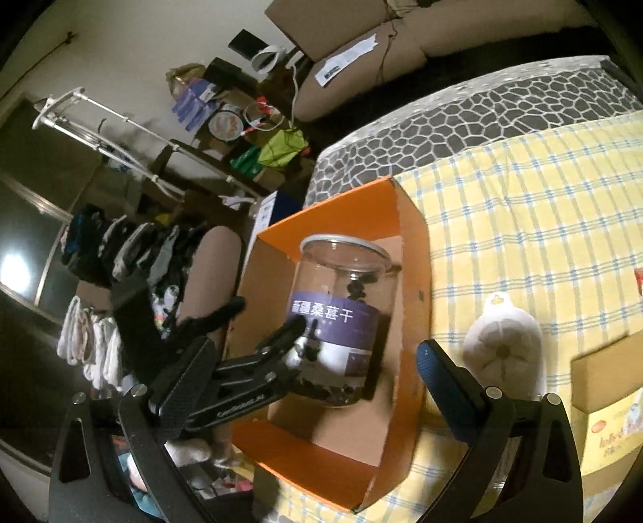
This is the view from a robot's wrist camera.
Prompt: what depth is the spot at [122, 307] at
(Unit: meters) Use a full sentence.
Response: The spot at [122, 307] is at a depth of 0.108 m.

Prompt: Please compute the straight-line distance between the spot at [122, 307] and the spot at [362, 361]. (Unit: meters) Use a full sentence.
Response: The 3D distance between the spot at [122, 307] and the spot at [362, 361] comes to 0.198 m.

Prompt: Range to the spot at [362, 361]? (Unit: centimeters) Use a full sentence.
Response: From the lens, the spot at [362, 361] is about 21.6 cm away.

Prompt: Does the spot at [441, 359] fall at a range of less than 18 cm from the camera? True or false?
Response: True.

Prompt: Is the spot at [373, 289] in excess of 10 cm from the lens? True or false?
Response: True.

